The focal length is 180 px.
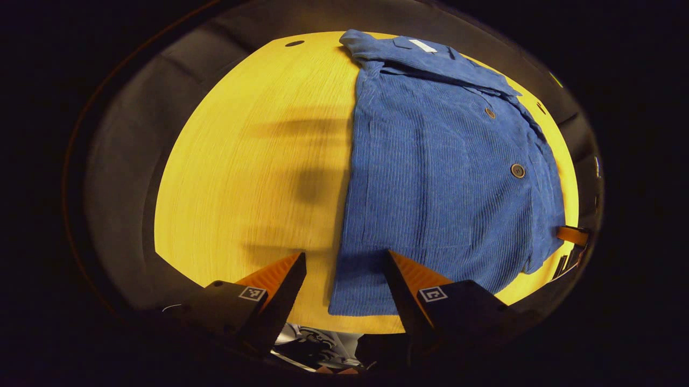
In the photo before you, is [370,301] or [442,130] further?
[442,130]

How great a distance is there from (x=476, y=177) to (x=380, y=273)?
0.496ft

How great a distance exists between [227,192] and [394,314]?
23.1 centimetres

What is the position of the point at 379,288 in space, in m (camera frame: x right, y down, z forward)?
(0.032, 0.093, 0.132)

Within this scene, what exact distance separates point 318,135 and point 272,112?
8.8 centimetres

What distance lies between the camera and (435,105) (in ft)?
0.55

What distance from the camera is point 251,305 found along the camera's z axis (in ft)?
0.20

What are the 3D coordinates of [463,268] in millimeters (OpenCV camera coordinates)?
(119, 81, 127)

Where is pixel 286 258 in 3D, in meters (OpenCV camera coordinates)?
(-0.048, 0.057, 0.128)

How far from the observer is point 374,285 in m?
0.13

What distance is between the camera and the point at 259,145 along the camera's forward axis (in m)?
0.17

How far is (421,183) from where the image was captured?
14.8 cm

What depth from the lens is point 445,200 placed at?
14.3 centimetres

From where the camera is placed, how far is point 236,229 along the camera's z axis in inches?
6.11

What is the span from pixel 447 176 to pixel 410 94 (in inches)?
5.15

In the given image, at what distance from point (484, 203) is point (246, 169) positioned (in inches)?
10.37

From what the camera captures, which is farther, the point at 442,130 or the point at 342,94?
the point at 342,94

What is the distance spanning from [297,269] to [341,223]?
59 millimetres

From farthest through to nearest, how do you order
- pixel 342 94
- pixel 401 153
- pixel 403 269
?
1. pixel 342 94
2. pixel 401 153
3. pixel 403 269

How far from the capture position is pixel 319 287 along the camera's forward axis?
0.458 ft

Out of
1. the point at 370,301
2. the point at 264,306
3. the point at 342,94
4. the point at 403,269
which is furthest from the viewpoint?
the point at 342,94

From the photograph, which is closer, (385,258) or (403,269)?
(403,269)

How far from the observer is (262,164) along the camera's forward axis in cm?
16.8
